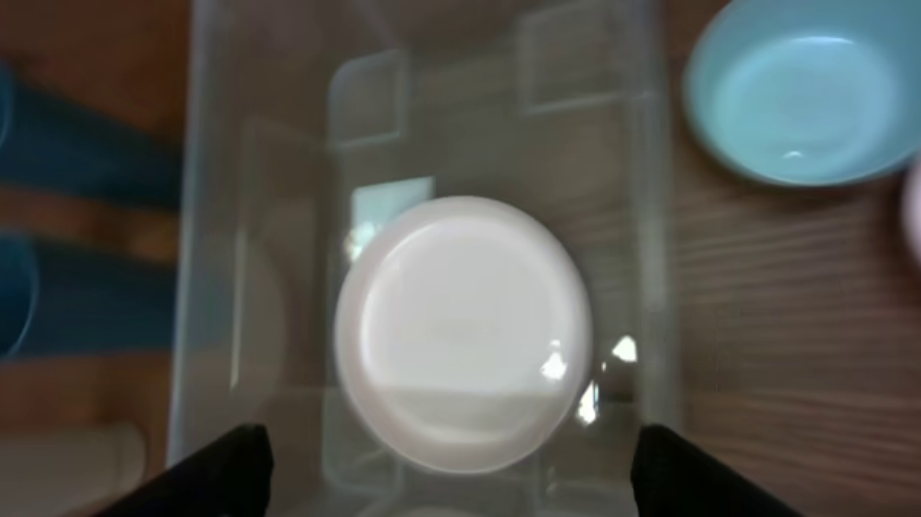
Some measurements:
If the light blue bowl seen at (x=810, y=86) were picked up and set down at the pale plate seen at (x=464, y=334), which way would it have moved across the image: left or right?
=> Left.
Which way in the image, up or down, should the robot move the pale plate seen at (x=464, y=334) to put it at the light blue bowl seen at (x=810, y=86)?
=> Up.
